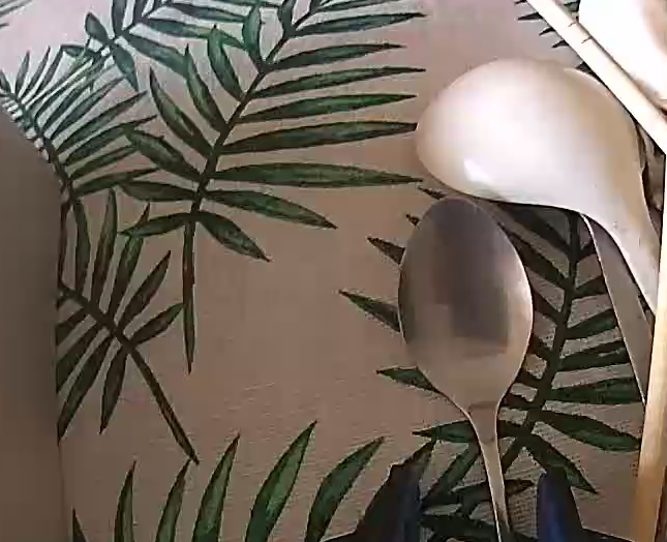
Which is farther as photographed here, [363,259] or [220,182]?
[220,182]

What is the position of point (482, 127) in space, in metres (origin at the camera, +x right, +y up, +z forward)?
(0.034, 0.034, 0.144)

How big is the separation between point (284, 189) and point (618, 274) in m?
0.088

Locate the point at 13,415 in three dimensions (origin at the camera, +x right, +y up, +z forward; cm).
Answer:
(-7.5, -3.0, 13.0)

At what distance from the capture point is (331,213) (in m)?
0.163

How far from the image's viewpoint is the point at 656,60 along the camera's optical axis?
5.59 inches

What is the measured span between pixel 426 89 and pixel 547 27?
0.157ft

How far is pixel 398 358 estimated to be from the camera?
14.1 cm

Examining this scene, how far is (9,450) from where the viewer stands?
0.124m

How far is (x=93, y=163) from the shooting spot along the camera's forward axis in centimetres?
19.1

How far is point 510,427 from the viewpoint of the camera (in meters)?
0.129

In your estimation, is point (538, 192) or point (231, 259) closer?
point (538, 192)

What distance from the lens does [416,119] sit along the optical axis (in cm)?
17.3

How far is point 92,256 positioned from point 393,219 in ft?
0.281

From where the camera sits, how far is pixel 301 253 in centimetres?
15.9

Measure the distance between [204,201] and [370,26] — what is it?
78mm

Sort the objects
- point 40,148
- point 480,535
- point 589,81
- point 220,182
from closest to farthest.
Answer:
point 480,535 → point 589,81 → point 220,182 → point 40,148

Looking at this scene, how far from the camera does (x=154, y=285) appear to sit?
163 millimetres

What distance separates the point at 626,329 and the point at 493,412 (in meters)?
0.037

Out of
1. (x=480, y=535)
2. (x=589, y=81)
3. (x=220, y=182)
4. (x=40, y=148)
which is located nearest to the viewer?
(x=480, y=535)

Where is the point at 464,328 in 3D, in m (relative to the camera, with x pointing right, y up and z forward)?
(0.029, -0.013, 0.137)

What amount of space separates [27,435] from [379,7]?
0.164m

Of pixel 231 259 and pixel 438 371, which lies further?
pixel 231 259
